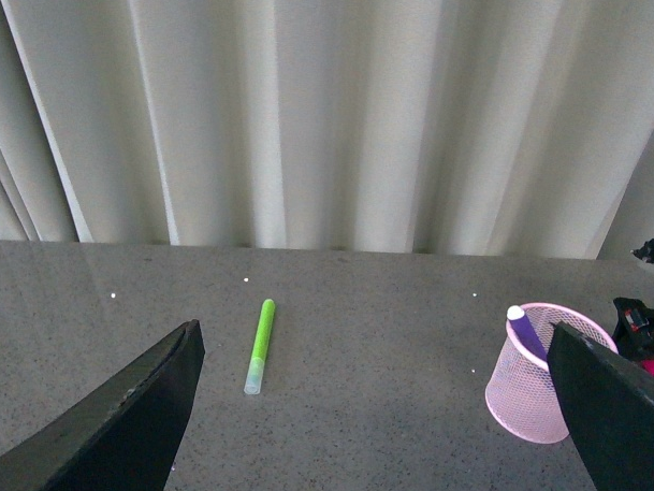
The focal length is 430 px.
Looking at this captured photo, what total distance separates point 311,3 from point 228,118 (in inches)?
7.36

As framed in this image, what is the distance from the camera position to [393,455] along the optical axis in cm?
37.6

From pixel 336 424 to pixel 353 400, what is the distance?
0.110 ft

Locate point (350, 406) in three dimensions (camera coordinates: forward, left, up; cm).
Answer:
(41.8, -2.3, -15.8)

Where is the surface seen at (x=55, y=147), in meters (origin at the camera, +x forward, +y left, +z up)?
(0.552, 0.349, 0.126)

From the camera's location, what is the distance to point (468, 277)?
614 mm

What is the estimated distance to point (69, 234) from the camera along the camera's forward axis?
657 mm

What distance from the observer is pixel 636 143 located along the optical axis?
554 millimetres

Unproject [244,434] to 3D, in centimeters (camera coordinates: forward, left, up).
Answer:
(38.7, 7.5, -17.2)

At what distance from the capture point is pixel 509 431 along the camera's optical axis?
40.0 cm

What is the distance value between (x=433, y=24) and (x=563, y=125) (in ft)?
0.812

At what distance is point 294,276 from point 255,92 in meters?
0.247

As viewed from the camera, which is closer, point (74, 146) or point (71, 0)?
point (71, 0)

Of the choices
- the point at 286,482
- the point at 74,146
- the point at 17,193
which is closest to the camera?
the point at 286,482

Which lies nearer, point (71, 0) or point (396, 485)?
point (396, 485)

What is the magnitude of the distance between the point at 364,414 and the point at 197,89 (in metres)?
0.433

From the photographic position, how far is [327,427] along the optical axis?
397 millimetres

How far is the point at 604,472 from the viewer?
3.21 inches

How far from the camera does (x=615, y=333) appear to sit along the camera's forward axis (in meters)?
0.434

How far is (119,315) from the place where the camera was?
0.519m

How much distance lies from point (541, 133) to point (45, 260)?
28.31 inches

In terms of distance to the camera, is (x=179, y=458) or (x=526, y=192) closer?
(x=179, y=458)

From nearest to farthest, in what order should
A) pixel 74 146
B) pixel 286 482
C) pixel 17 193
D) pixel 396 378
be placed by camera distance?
pixel 286 482, pixel 396 378, pixel 74 146, pixel 17 193
